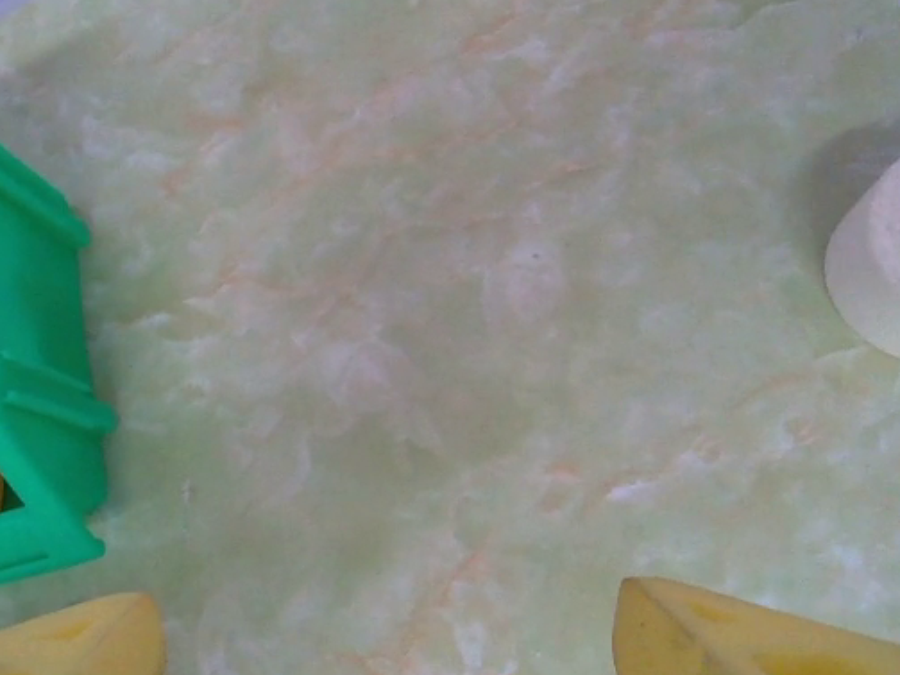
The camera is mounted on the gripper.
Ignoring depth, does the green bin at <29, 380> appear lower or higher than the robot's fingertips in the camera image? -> The green bin at <29, 380> is higher in the camera image.
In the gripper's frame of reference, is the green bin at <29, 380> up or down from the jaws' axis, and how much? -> Move 1.5 in down.
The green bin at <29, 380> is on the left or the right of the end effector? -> Pretty sure it's left.
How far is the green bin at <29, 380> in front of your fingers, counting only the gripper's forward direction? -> 5.5 in more.
